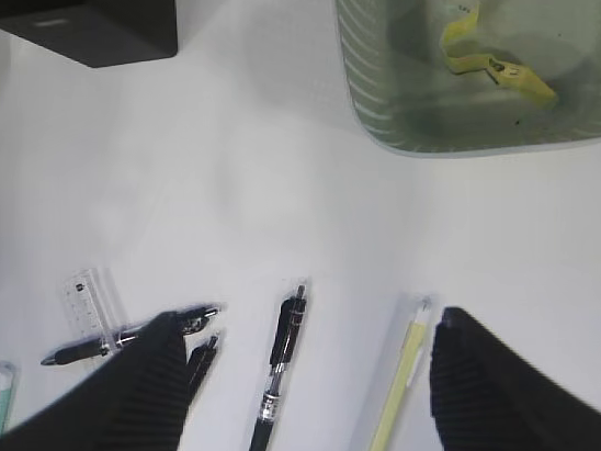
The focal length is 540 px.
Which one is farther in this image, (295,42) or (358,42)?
(295,42)

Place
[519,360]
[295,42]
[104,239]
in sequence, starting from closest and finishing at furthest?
1. [519,360]
2. [295,42]
3. [104,239]

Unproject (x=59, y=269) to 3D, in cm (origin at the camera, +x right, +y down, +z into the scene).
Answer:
(-18.5, 3.4, 42.1)

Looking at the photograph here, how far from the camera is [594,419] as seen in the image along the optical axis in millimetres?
76

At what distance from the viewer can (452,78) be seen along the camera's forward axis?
33.7cm

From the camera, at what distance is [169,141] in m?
0.394

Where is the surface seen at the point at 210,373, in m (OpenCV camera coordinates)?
(-0.064, 0.105, 0.387)

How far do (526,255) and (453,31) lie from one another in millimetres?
141

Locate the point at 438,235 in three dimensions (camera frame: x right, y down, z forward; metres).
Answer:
(0.088, 0.006, 0.342)

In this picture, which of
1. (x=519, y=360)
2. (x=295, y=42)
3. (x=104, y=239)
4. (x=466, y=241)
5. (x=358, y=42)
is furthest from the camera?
(x=104, y=239)

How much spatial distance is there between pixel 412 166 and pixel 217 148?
5.43 inches

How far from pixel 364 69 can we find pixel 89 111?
0.221 m

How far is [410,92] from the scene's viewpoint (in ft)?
1.131

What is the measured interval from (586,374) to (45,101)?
0.422 meters

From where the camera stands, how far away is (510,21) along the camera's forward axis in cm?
32.6

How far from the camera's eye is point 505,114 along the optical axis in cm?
32.9

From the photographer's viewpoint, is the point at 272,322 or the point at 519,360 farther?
the point at 272,322

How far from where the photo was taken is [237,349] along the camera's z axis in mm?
381

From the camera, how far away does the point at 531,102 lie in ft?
1.065

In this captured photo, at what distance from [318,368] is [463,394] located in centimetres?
27.5

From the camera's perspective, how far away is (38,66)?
0.423 m

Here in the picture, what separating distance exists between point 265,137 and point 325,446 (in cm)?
21.2
